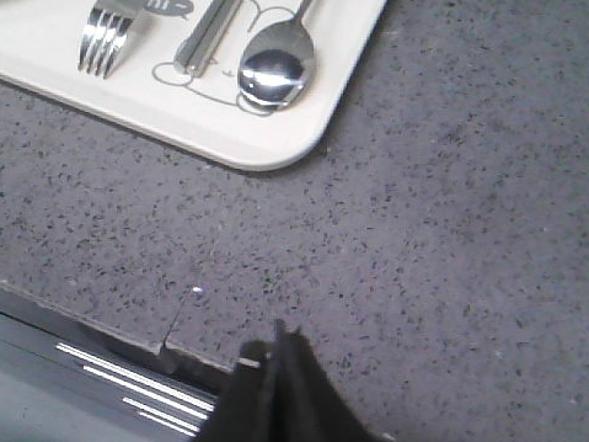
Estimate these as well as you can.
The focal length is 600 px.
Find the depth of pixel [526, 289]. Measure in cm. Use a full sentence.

In camera coordinates, pixel [526, 289] has a depth of 26.3 cm.

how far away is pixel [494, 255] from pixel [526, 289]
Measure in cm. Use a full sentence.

The vector from pixel [526, 289] to pixel [494, 255] has a length of 1.9 cm.

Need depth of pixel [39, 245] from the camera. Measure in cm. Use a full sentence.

From the lens, pixel [39, 245] is about 26.5 cm away.

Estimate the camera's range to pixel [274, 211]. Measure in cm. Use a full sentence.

The range from the camera to pixel [274, 211] is 27.7 cm.

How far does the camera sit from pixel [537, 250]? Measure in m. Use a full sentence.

Pixel [537, 250] lies at roughly 0.271 m from the camera.

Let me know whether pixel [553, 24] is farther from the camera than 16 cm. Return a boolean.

true

